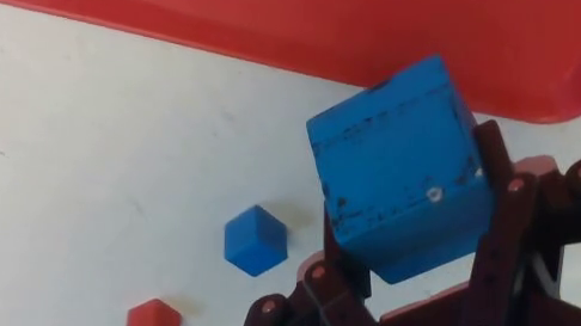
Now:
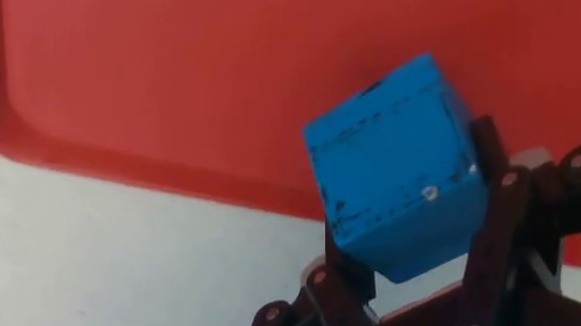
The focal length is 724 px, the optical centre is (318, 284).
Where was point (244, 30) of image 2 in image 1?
out of view
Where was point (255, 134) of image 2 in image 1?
out of view
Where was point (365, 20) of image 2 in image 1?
out of view
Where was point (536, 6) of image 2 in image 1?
out of view
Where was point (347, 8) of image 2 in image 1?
out of view
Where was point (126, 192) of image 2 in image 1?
[39, 16]
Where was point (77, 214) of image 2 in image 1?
out of view
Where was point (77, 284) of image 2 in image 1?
out of view
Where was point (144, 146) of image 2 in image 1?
out of view
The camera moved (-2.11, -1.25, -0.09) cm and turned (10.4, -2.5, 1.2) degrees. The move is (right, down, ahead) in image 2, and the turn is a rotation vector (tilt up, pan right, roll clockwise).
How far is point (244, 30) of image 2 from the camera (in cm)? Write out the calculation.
Match in image 1: out of view, so can't triangulate
Depth ≈ 31.3 cm
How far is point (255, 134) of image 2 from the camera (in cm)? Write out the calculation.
Match in image 1: out of view, so can't triangulate
Depth ≈ 34.8 cm
